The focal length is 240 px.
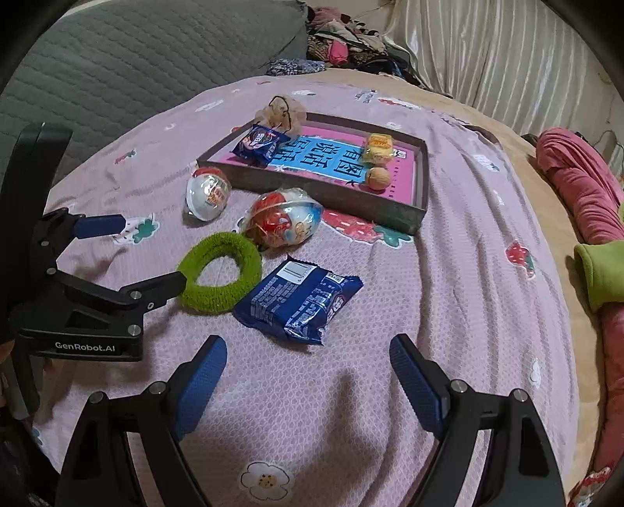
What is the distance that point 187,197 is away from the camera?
0.220 metres

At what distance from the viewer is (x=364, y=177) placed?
0.305 meters

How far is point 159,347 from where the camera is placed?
0.495ft

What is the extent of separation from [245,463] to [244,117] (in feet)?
1.892

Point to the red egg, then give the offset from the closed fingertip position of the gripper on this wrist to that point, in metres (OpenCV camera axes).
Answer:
[284, 220], offset (-0.022, -0.079, 0.061)

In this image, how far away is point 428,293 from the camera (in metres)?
0.192

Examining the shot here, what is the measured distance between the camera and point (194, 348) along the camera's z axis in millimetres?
154

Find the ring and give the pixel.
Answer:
(220,273)

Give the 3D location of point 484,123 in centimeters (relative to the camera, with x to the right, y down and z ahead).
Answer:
(81.1, -69.3, 72.4)

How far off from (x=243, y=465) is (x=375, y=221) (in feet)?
0.850

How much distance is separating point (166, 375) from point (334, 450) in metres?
0.125

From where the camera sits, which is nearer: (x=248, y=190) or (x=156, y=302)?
(x=156, y=302)

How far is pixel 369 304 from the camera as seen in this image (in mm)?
184

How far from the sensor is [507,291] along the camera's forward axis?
19.3 cm

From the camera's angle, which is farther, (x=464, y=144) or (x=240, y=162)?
(x=464, y=144)

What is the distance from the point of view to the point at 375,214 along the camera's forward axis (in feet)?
0.827

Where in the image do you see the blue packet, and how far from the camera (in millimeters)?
[300,300], 157 millimeters

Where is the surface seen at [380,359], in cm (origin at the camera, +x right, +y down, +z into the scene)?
(5.0, 6.2, 15.7)

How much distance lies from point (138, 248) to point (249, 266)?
147 millimetres

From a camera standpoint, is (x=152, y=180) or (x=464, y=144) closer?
(x=152, y=180)
